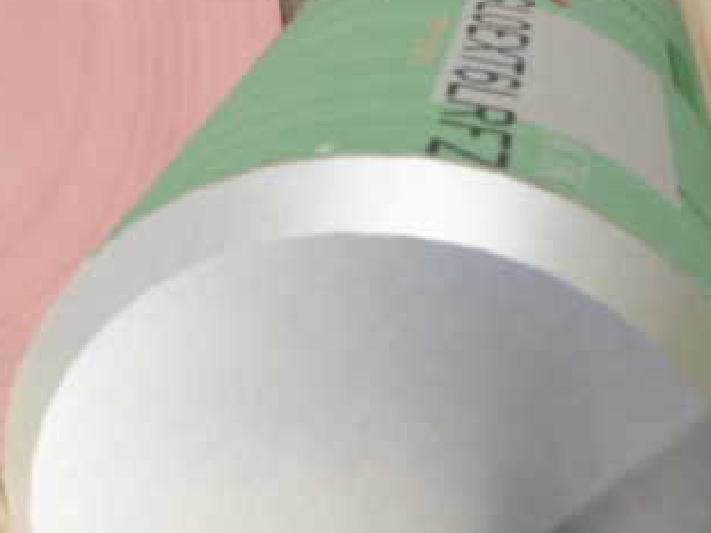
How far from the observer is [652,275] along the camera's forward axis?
89mm

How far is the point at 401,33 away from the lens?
0.391 ft

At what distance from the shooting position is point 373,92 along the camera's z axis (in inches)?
4.05

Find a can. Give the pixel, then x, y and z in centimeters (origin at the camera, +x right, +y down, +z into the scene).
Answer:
(414, 364), at (0.4, 0.7, 9.2)

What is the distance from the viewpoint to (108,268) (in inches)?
3.78
